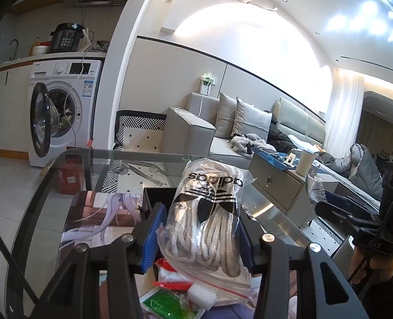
closer one (the red-and-white packet @ (172, 277), the point at (275, 86)) = The red-and-white packet @ (172, 277)
closer one (the point at (238, 128), the point at (308, 131)) = The point at (238, 128)
closer one (the point at (254, 91), the point at (252, 162)) = The point at (252, 162)
closer one (the point at (221, 149), the point at (111, 52)) = The point at (111, 52)
